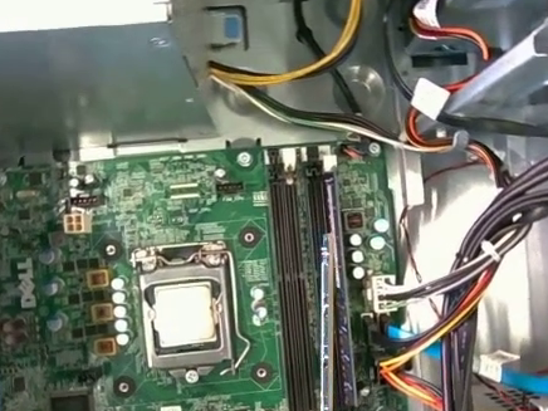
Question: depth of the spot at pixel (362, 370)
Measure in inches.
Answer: Around 10.6 in.

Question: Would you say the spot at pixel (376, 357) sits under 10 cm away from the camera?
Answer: No.

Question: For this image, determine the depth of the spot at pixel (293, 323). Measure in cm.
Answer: Around 26.7 cm.

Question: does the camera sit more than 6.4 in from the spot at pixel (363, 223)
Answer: Yes.

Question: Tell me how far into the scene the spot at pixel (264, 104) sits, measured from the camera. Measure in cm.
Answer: Around 27.3 cm.

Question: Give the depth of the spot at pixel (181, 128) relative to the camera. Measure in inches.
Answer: Around 10.3 in.

